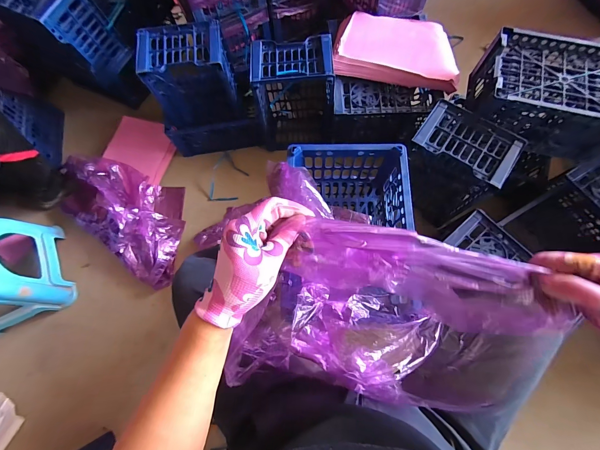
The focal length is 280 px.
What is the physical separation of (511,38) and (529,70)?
0.098 metres

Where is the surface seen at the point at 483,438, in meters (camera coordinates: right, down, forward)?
(0.280, 0.327, 0.424)

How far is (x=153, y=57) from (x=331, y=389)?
3.081 ft

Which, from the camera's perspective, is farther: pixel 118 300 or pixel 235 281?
pixel 118 300

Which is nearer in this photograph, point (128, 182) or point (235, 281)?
point (235, 281)

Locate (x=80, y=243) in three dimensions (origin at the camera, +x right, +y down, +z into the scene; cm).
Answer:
(-79.9, 6.8, 101.2)

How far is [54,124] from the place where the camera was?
1134 mm

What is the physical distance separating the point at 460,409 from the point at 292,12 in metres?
1.211

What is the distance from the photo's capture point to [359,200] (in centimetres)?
65.6

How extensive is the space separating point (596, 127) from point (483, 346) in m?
0.720

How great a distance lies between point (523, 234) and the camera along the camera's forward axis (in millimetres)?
1037

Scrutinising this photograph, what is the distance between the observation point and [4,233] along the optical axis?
842mm

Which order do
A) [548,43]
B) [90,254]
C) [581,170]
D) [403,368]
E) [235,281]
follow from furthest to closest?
[90,254], [581,170], [548,43], [403,368], [235,281]

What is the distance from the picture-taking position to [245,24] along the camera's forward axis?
93.1 cm

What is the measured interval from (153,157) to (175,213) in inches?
9.15

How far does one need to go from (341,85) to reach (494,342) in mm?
812

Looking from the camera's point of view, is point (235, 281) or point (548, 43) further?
point (548, 43)

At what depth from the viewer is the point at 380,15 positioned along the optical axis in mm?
955

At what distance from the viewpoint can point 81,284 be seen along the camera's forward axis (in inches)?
39.23

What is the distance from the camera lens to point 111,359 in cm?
103.6

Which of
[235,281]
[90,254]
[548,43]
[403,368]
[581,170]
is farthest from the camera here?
[90,254]

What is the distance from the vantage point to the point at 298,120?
43.83 inches

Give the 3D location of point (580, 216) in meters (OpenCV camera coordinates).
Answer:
(0.916, -0.027, 0.905)
